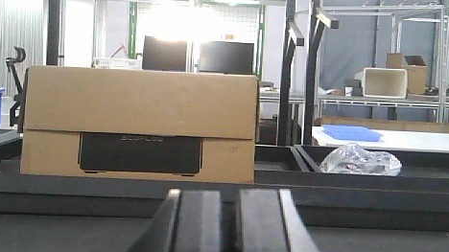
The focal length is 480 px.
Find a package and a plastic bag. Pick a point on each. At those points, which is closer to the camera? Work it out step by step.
Package: at (95, 122), depth ~ 96.1 cm
Plastic bag: at (349, 159), depth ~ 173.0 cm
Comparison: 96.1 < 173.0
Closer to the camera: package
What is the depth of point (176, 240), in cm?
9.1
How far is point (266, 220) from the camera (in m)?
0.095
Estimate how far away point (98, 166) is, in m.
0.969
